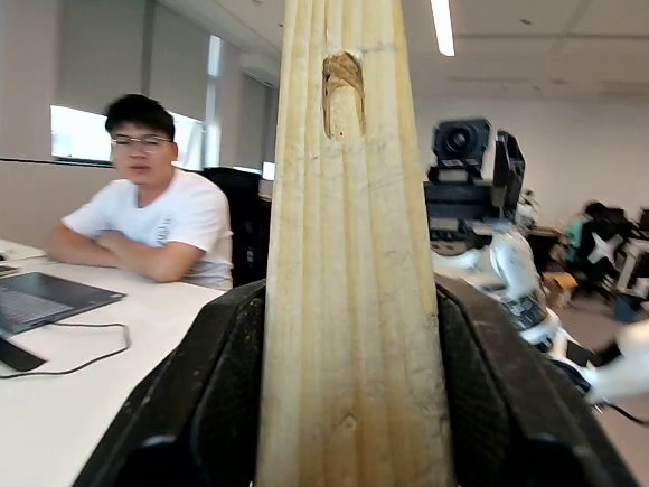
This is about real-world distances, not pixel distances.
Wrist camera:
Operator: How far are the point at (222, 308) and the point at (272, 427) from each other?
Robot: 2.6 centimeters
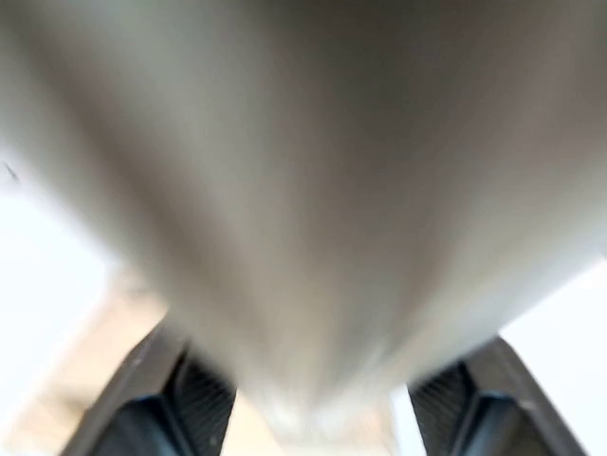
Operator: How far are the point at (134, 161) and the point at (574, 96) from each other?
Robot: 9.9 centimeters
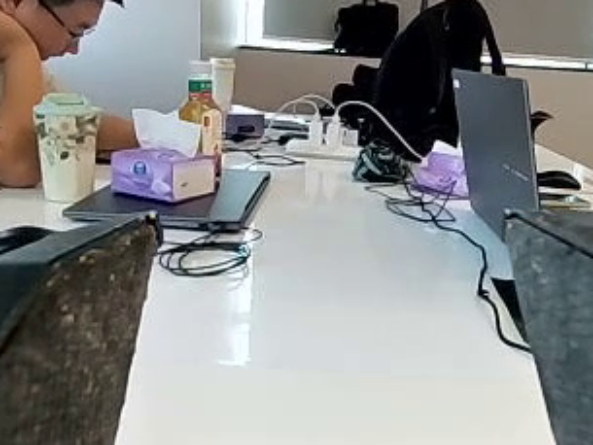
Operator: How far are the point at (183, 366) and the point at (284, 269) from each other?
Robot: 22.2 centimeters
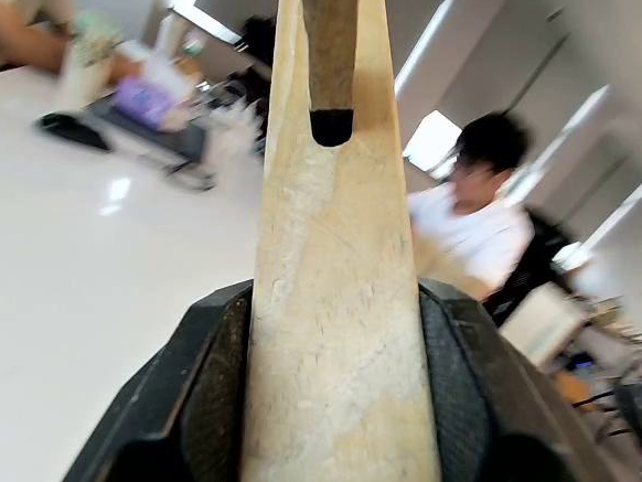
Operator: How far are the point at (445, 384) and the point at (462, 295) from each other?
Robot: 2.1 centimeters
